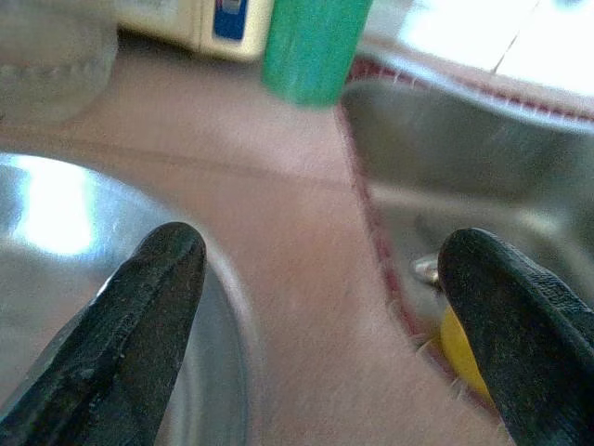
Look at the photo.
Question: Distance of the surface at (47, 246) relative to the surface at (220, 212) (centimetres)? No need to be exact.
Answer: 7 centimetres

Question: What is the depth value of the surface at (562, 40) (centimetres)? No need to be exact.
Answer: 43 centimetres

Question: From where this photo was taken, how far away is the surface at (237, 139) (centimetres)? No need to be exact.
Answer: 22 centimetres

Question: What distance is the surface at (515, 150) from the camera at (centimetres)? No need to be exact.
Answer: 42 centimetres

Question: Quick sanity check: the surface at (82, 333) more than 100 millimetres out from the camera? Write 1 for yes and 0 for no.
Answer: 0

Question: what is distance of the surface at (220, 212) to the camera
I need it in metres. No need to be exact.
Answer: 0.18 metres

